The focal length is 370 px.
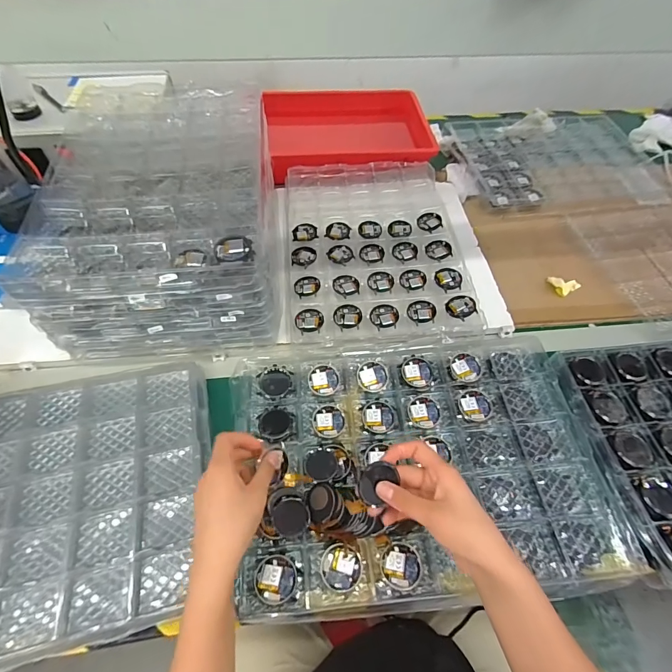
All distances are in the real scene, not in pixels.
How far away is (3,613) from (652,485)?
2.445 feet

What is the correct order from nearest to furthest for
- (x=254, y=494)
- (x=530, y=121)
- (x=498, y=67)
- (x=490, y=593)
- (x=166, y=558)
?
(x=490, y=593) < (x=254, y=494) < (x=166, y=558) < (x=530, y=121) < (x=498, y=67)

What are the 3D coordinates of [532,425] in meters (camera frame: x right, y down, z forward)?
(0.261, 0.120, 0.500)

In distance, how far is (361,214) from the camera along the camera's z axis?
743 mm

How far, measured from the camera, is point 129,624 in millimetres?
384

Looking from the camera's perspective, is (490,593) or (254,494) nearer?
(490,593)

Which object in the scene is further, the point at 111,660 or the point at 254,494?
the point at 111,660

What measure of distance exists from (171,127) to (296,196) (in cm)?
24.8

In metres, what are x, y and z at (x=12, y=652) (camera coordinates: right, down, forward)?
(-0.321, 0.314, 0.368)

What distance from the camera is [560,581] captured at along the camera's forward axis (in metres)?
0.404

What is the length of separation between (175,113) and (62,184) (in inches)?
9.23

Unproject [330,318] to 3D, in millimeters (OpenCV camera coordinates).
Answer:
(-9, -27, 580)

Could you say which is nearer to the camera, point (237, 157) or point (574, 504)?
point (574, 504)

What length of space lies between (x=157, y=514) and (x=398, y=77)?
7.678ft

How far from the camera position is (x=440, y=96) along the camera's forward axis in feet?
6.711

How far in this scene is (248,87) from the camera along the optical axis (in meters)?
0.684

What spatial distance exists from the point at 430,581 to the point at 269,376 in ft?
1.005

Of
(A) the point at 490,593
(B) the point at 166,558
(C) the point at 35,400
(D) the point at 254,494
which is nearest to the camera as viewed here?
(A) the point at 490,593

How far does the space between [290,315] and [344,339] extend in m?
0.093

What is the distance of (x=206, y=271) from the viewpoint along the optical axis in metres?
0.450

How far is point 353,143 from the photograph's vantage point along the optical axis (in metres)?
1.089

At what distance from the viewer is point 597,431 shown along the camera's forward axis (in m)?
0.503

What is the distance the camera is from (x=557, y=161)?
0.874m
